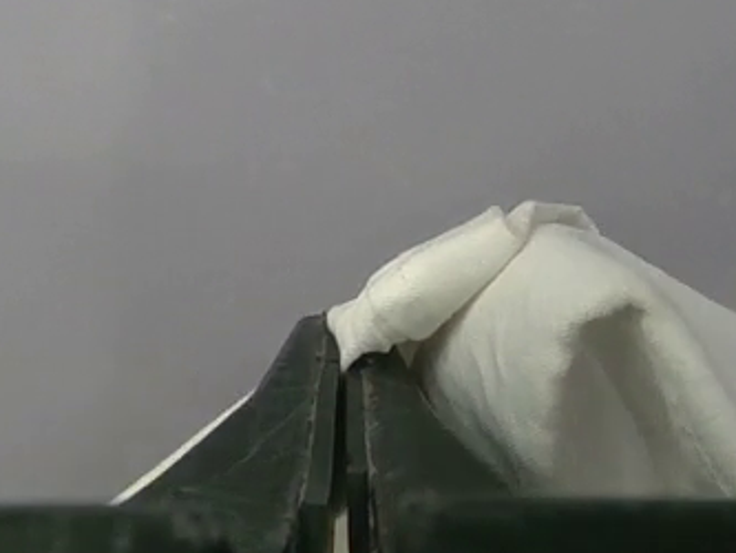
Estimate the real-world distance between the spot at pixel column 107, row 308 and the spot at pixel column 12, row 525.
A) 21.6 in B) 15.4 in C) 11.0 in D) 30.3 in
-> D
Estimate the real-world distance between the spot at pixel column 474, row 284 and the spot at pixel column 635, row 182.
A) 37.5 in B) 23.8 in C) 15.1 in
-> B
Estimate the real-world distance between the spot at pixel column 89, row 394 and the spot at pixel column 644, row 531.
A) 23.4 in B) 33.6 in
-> B
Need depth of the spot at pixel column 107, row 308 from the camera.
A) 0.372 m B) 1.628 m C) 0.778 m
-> C
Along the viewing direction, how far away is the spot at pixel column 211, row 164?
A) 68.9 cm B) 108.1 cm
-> A
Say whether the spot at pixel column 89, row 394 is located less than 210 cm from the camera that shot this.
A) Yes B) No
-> A
